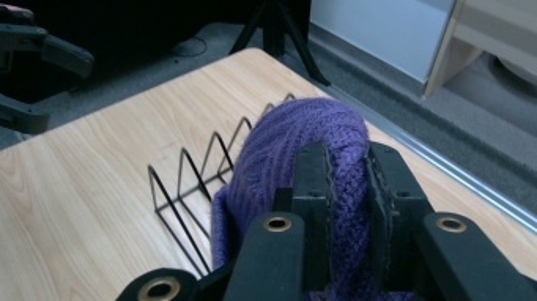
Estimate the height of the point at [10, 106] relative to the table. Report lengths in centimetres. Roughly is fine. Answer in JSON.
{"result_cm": 23}
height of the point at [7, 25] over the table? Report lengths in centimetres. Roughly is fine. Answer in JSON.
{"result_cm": 24}
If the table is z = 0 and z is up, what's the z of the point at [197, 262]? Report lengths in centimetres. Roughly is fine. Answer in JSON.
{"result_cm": 0}
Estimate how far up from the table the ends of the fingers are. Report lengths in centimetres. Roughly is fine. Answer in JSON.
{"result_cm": 31}
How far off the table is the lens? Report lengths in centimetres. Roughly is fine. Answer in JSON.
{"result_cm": 40}
